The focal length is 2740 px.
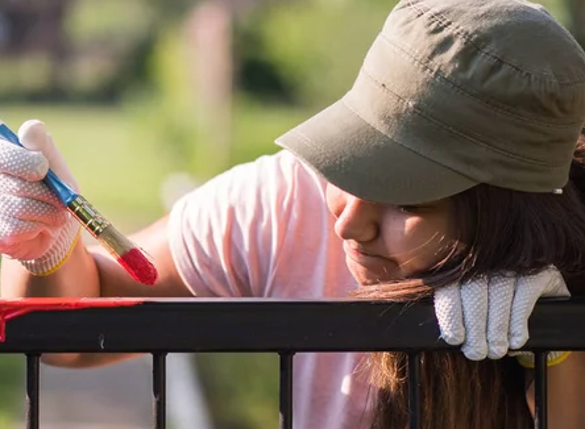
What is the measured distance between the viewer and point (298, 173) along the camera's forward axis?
14.2ft

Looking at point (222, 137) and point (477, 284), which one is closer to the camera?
point (477, 284)

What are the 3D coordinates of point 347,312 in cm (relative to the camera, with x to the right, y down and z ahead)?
(6, 11, 315)

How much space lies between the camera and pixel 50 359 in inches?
166

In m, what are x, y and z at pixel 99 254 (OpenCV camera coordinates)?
(-0.31, 0.07, 4.46)

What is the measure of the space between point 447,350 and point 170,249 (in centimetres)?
121

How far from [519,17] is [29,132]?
0.67 meters

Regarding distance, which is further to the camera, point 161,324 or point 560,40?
point 560,40

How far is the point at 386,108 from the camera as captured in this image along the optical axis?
12.1 feet

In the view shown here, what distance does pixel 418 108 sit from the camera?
143 inches

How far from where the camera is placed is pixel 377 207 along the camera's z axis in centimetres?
371

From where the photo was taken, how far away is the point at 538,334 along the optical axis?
10.5 feet

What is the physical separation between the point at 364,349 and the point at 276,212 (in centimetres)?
114

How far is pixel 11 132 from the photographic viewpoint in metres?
3.62

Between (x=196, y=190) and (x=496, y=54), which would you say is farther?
(x=196, y=190)

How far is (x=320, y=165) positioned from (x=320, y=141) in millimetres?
87

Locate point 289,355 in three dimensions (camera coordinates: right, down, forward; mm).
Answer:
(-4, 164, 3169)

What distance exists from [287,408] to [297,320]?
16cm

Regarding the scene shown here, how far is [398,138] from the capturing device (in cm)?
366

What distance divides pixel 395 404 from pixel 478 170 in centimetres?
38

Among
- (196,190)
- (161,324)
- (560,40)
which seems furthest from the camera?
(196,190)

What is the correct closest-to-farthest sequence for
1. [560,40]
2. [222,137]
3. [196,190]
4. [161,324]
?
[161,324] < [560,40] < [196,190] < [222,137]

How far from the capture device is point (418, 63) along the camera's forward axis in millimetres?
3650
